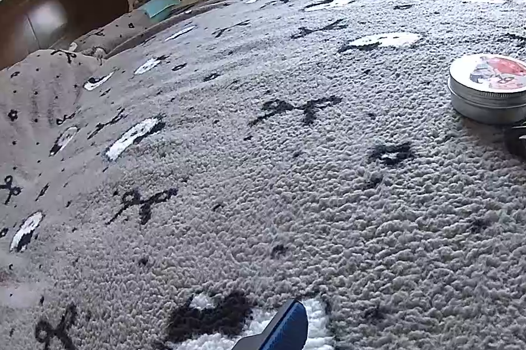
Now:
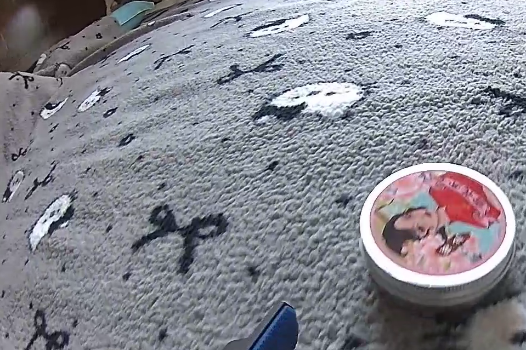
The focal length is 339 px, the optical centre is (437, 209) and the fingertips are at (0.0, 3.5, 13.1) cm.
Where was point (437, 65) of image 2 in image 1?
[469, 22]
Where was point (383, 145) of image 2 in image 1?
[444, 59]
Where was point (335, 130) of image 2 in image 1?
[408, 53]
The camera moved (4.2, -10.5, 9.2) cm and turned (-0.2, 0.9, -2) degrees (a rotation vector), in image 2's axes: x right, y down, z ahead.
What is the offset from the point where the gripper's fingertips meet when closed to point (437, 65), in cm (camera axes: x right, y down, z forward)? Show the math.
Match in image 1: (469, 22)
Lens distortion: too large to triangulate
Depth by eye ≈ 29.1 cm
Right of the camera ≈ 0.1 cm
Down from the camera ≈ -13.2 cm
From the fingertips = (right, down, depth) - fingertips = (0.1, -13.2, 29.1) - (0.0, 3.5, 13.1) = (0.1, -16.7, 16.0) cm
Between the fingers? no
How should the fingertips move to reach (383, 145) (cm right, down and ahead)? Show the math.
Match in image 1: (444, 59)
Lens distortion: too large to triangulate
Depth by eye ≈ 21.4 cm
Right of the camera = (x - centre x) × depth / focal length = (383 - 437) × 21.4 / 339 = -3.4 cm
Down from the camera = (y - centre y) × depth / focal length = (145 - 209) × 21.4 / 339 = -4.0 cm
From the fingertips = (right, down, depth) - fingertips = (-3.4, -4.0, 21.4) - (0.0, 3.5, 13.1) = (-3.4, -7.5, 8.3) cm
Between the fingers? no
